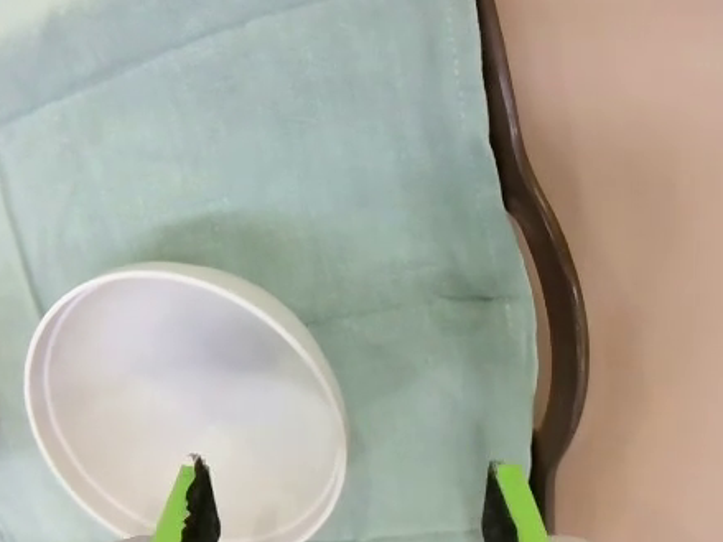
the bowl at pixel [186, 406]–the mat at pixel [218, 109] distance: 10.7 cm
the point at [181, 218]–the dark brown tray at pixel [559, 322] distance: 13.6 cm
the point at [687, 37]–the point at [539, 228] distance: 9.2 cm
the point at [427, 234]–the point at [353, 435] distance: 8.8 cm
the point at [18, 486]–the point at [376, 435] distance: 20.2 cm
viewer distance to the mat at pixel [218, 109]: 19.9 cm
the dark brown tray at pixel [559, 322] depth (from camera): 18.2 cm
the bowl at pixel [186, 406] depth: 20.9 cm
